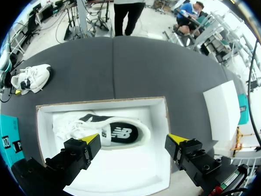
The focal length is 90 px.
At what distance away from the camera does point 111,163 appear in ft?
0.799

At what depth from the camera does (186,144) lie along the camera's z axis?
6.2cm

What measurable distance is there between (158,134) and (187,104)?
220mm

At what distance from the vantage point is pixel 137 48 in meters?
0.389

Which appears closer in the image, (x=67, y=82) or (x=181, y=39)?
(x=67, y=82)

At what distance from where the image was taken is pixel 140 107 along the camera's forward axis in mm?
313

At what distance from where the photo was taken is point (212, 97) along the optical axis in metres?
0.350

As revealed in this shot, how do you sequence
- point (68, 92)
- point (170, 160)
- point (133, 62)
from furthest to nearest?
point (133, 62), point (68, 92), point (170, 160)

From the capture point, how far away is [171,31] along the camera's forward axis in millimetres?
1734

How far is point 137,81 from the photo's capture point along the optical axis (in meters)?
0.343

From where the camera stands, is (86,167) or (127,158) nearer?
(86,167)

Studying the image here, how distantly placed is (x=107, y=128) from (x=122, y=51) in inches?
12.69

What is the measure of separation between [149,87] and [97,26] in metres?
1.249

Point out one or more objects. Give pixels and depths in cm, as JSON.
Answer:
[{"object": "boxed shoe", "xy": [103, 133], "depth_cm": 20.0}]

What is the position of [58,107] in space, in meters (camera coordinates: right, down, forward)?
(-0.191, 0.024, 0.188)

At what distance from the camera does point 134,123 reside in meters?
0.209

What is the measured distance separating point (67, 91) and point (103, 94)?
0.144 m

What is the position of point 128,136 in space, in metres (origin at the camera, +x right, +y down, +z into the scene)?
(-0.005, 0.107, 0.243)
